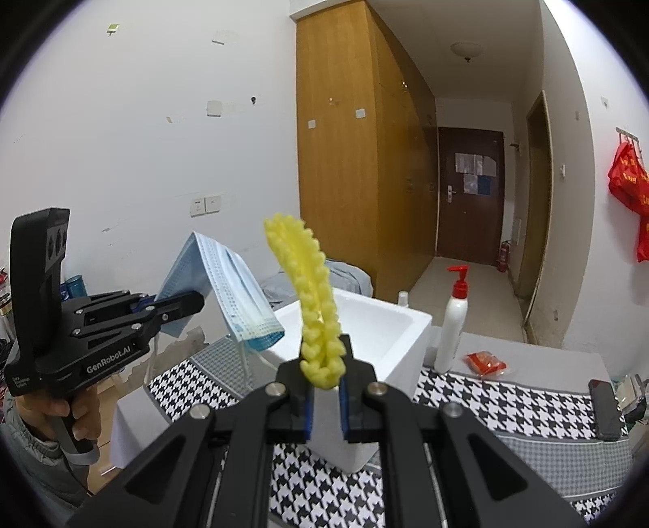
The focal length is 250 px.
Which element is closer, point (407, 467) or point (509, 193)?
point (407, 467)

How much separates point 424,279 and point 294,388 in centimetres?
300.3

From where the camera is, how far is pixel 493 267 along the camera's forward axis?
122.19 inches

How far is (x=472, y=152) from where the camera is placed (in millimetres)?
2837

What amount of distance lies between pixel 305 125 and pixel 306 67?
1.600 ft

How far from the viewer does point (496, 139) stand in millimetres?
2540

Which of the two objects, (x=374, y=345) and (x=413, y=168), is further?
(x=413, y=168)

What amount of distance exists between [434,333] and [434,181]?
122.96 inches

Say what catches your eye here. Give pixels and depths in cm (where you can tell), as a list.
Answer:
- mask (231, 297): 14.8 cm
- houndstooth-covered table (507, 402): 29.9 cm
- white foam box (373, 325): 34.7 cm
- yellow foam net sleeve (310, 301)
- dark phone (604, 406)
- pump bottle (454, 321): 36.5 cm

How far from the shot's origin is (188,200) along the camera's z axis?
3.363ft

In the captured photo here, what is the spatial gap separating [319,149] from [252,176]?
49.5cm

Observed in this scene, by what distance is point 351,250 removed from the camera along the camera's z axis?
1612 mm

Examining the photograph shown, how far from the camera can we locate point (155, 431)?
0.270 meters

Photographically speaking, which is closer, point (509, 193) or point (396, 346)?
point (396, 346)

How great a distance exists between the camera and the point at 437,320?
1949mm

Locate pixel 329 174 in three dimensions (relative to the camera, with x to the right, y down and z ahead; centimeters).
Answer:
(3.3, -65.8, 151.1)

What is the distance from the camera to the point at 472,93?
2.318 meters

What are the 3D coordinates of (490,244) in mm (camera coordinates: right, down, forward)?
(2483, -484, 3118)
